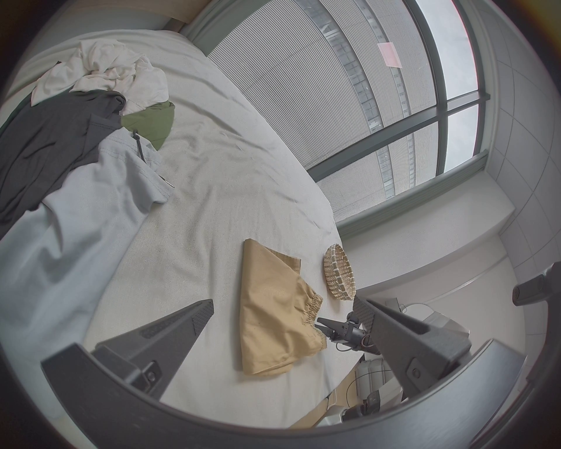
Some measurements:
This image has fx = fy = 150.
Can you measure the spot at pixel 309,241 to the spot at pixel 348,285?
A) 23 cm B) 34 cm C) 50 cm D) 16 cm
B) 34 cm

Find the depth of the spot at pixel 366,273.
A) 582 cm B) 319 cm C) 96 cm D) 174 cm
D) 174 cm

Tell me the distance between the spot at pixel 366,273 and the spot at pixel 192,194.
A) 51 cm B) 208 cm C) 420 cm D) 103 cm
B) 208 cm

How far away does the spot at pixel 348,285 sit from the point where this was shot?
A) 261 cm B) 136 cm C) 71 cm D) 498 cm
C) 71 cm

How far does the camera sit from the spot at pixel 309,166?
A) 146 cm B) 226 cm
A) 146 cm

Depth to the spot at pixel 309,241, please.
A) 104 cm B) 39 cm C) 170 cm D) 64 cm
D) 64 cm

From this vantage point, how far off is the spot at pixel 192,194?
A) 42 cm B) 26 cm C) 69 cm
B) 26 cm

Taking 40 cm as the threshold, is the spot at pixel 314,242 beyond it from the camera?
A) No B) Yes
B) Yes

